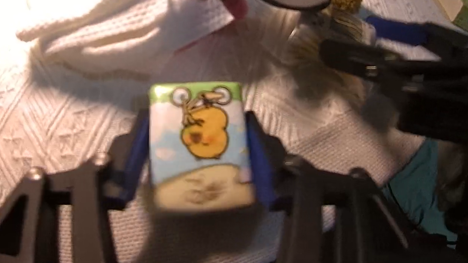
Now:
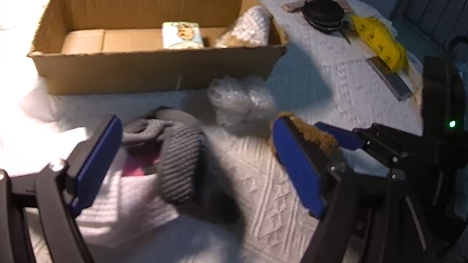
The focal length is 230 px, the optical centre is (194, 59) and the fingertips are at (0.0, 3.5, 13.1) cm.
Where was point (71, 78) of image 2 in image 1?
out of view
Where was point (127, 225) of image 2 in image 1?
[181, 25]
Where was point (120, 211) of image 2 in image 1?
[171, 6]
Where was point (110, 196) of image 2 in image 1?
out of view
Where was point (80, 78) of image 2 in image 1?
out of view
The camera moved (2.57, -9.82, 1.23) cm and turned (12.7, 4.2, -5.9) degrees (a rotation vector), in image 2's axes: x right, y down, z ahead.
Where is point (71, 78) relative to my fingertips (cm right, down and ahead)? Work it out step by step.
Same point in image 1: out of view, so can't triangulate
Depth by eye ≈ 19.8 cm
Right of the camera ≈ -11.8 cm
Down from the camera ≈ 1.9 cm
Offset = (right, down, depth) - fingertips = (-11.8, 1.9, 19.8) - (0.0, 3.5, 13.1) = (-11.8, -1.6, 6.7) cm
Between the fingers? no
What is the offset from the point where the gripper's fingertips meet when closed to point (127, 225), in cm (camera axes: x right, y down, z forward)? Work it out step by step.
Same point in image 1: (181, 25)
Lens distortion: too large to triangulate
Depth by eye ≈ 11.3 cm
Right of the camera ≈ -4.2 cm
Down from the camera ≈ 10.5 cm
Offset = (right, down, depth) - fingertips = (-4.2, 10.5, 11.3) - (0.0, 3.5, 13.1) = (-4.2, 7.0, -1.8) cm
Between the fingers? no
